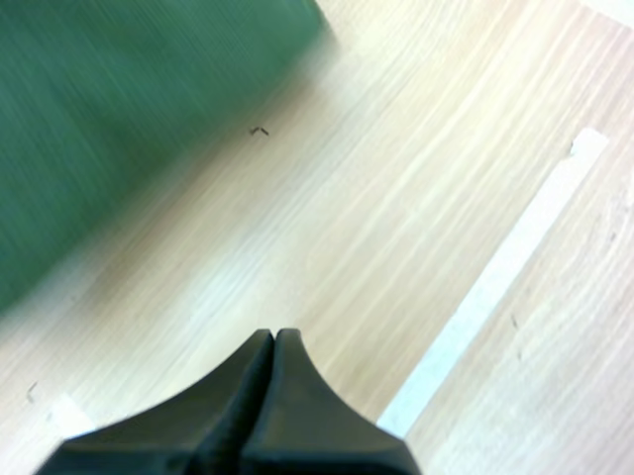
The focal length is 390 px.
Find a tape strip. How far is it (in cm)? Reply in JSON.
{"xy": [495, 286], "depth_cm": 16.4}
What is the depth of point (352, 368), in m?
0.162
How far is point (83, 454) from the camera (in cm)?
4.5
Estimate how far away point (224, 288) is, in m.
0.173
